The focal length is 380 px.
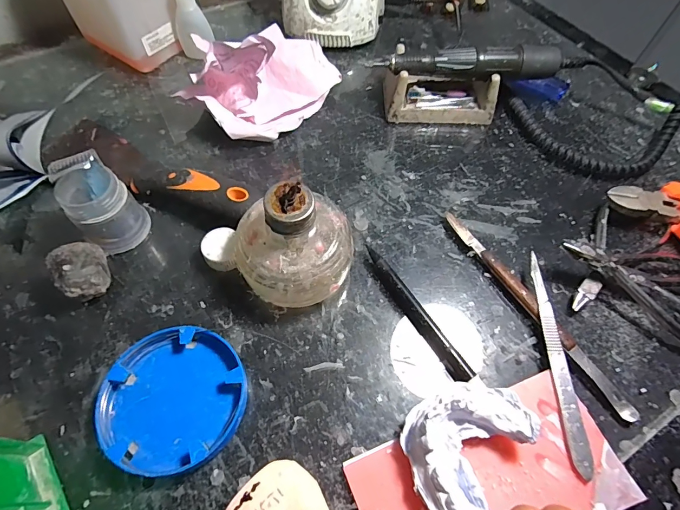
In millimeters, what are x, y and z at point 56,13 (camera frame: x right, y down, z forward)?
(-309, -263, 412)

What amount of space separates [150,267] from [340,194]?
15.5cm

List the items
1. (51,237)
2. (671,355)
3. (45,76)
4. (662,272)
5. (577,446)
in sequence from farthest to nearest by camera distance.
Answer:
(45,76) > (51,237) > (662,272) > (671,355) > (577,446)

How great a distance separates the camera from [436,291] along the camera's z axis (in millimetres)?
274

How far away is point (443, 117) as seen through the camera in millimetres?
356

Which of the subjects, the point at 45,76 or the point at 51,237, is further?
the point at 45,76

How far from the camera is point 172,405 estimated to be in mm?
224

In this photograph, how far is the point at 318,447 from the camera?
221mm

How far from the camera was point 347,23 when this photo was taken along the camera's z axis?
387 millimetres

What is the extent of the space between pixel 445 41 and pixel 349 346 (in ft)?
1.21

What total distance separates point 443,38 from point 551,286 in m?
0.32

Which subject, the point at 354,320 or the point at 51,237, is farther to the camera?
the point at 51,237

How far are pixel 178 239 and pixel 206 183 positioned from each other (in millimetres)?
47

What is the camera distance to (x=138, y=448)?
0.21 m

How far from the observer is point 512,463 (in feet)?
0.70

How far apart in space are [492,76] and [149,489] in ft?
1.28

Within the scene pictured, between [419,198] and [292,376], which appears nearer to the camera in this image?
[292,376]

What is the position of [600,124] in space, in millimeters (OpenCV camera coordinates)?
(254, -127, 369)

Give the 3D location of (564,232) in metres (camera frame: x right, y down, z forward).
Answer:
(0.178, -0.018, 0.299)

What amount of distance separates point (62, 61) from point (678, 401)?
1.950ft

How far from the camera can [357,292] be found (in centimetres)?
27.0

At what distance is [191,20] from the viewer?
1.191ft

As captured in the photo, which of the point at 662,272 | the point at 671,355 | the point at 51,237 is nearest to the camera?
the point at 671,355
